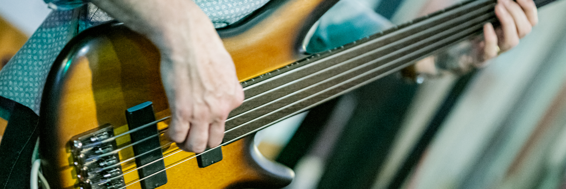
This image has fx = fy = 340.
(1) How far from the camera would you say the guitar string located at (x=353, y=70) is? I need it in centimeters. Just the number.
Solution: 49.7
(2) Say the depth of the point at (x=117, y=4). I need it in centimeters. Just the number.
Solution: 32.3
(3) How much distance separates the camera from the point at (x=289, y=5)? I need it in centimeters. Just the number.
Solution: 44.9
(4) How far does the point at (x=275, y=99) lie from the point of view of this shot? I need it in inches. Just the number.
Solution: 17.3
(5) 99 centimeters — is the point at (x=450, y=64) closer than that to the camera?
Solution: yes
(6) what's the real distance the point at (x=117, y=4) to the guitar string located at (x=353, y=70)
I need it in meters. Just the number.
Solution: 0.314
